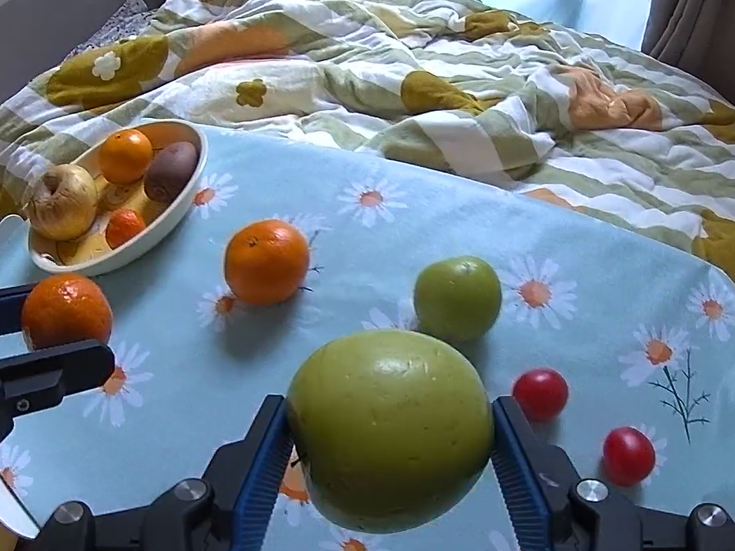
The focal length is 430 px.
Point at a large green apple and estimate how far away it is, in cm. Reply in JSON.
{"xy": [387, 409], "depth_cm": 9.3}
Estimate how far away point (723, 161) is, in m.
0.617
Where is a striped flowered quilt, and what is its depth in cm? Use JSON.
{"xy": [430, 76], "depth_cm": 70.0}
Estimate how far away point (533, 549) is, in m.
0.073
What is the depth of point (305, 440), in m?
0.101
